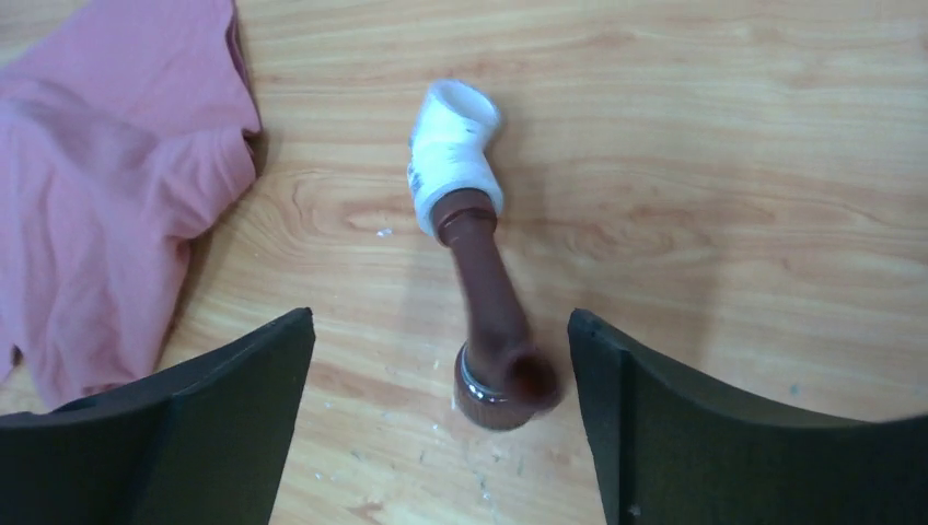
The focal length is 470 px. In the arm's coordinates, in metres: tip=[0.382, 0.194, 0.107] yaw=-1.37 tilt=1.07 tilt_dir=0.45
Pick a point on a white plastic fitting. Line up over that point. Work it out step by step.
White plastic fitting: pixel (454, 156)
Where the gripper would land: (519, 325)
Error right in the image ≈ -0.012 m
Error up in the image ≈ 0.070 m
Image right, in the arm's axes = (cos(yaw), sin(yaw)) = (cos(-1.37), sin(-1.37)) = (0.199, -0.980)
Image up, in the arm's axes = (-sin(yaw), cos(yaw)) = (0.980, 0.199)
Move = error right × image right + error up × image up = -0.012 × (0.199, -0.980) + 0.070 × (0.980, 0.199) = (0.066, 0.026) m
New position = tip + move = (0.382, 0.194) + (0.066, 0.026) = (0.448, 0.220) m
Distance to move = √(0.066² + 0.026²) = 0.071 m
Already lined up (within 0.02 m)? 0.071 ≥ 0.02, so no
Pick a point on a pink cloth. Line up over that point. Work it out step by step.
Pink cloth: pixel (111, 186)
Where the gripper would land: (519, 325)
Error right in the image ≈ -0.249 m
Error up in the image ≈ 0.087 m
Image right, in the arm's axes = (cos(yaw), sin(yaw)) = (cos(-1.37), sin(-1.37)) = (0.199, -0.980)
Image up, in the arm's axes = (-sin(yaw), cos(yaw)) = (0.980, 0.199)
Move = error right × image right + error up × image up = -0.249 × (0.199, -0.980) + 0.087 × (0.980, 0.199) = (0.036, 0.261) m
New position = tip + move = (0.382, 0.194) + (0.036, 0.261) = (0.418, 0.455) m
Distance to move = √(0.036² + 0.261²) = 0.263 m
Already lined up (within 0.02 m)? 0.263 ≥ 0.02, so no
